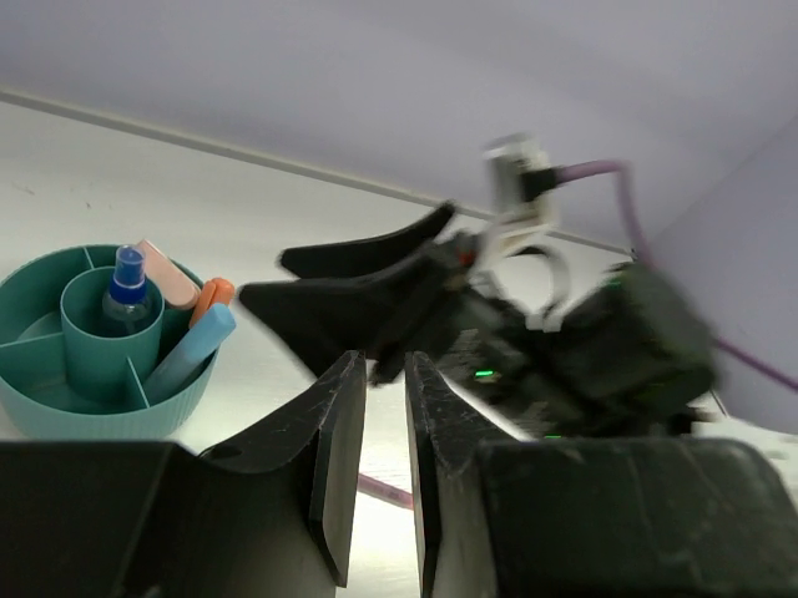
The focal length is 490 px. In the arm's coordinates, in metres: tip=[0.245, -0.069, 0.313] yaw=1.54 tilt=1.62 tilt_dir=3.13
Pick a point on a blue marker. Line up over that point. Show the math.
Blue marker: at (215, 327)
Going straight down, the gripper lands at: (225, 579)
Offset right in the image: about -0.055 m
Offset up in the image: about 0.127 m
Image right, in the arm's axes = (cos(yaw), sin(yaw)) = (cos(1.54), sin(1.54)) = (0.031, 1.000)
Image up, in the arm's axes = (-sin(yaw), cos(yaw)) = (-1.000, 0.031)
Move = offset right * image right + offset up * image up = -0.055 * (0.031, 1.000) + 0.127 * (-1.000, 0.031) = (-0.129, -0.051) m
Target = tip + move = (0.245, -0.069) + (-0.129, -0.051) = (0.116, -0.120) m
Distance to move = sqrt((-0.129)^2 + (-0.051)^2) = 0.139 m
Lined up already (within 0.02 m)? 0.139 >= 0.02, so no
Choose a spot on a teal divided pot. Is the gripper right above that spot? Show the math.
Teal divided pot: at (70, 380)
Going straight down, the gripper lands at: (225, 579)
Offset right in the image: about -0.141 m
Offset up in the image: about 0.106 m
Image right, in the arm's axes = (cos(yaw), sin(yaw)) = (cos(1.54), sin(1.54)) = (0.031, 1.000)
Image up, in the arm's axes = (-sin(yaw), cos(yaw)) = (-1.000, 0.031)
Move = offset right * image right + offset up * image up = -0.141 * (0.031, 1.000) + 0.106 * (-1.000, 0.031) = (-0.110, -0.138) m
Target = tip + move = (0.245, -0.069) + (-0.110, -0.138) = (0.135, -0.207) m
Distance to move = sqrt((-0.110)^2 + (-0.138)^2) = 0.176 m
Lined up (within 0.02 m)? 0.176 >= 0.02, so no
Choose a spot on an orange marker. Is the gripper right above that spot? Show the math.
Orange marker: at (217, 292)
Going straight down, the gripper lands at: (225, 579)
Offset right in the image: about -0.061 m
Offset up in the image: about 0.164 m
Image right, in the arm's axes = (cos(yaw), sin(yaw)) = (cos(1.54), sin(1.54)) = (0.031, 1.000)
Image up, in the arm's axes = (-sin(yaw), cos(yaw)) = (-1.000, 0.031)
Move = offset right * image right + offset up * image up = -0.061 * (0.031, 1.000) + 0.164 * (-1.000, 0.031) = (-0.166, -0.056) m
Target = tip + move = (0.245, -0.069) + (-0.166, -0.056) = (0.079, -0.125) m
Distance to move = sqrt((-0.166)^2 + (-0.056)^2) = 0.175 m
Lined up (within 0.02 m)? 0.175 >= 0.02, so no
